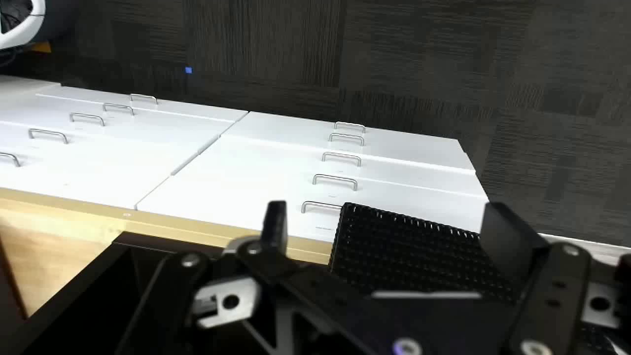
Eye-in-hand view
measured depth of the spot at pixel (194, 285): 0.1 m
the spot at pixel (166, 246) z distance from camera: 0.7 m
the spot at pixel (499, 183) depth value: 1.4 m
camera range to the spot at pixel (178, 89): 1.5 m
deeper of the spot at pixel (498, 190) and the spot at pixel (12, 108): the spot at pixel (498, 190)
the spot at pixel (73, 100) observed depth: 1.3 m
